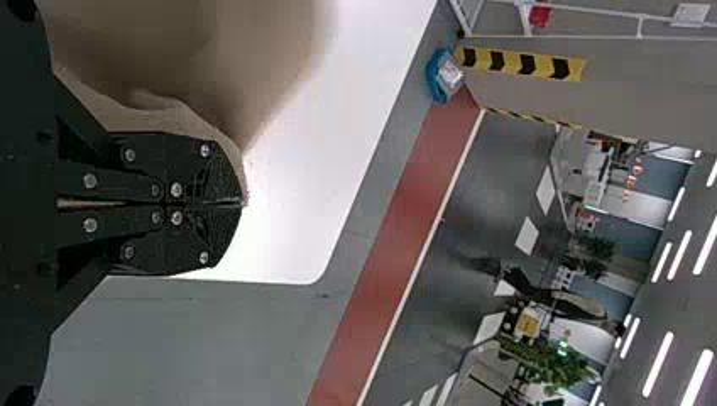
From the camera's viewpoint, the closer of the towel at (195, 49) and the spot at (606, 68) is the towel at (195, 49).
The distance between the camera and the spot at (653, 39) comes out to 6.1ft.
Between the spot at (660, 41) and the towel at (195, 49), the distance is 7.6ft.
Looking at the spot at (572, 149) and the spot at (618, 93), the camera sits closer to the spot at (618, 93).
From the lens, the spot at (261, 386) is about 6.6ft away.
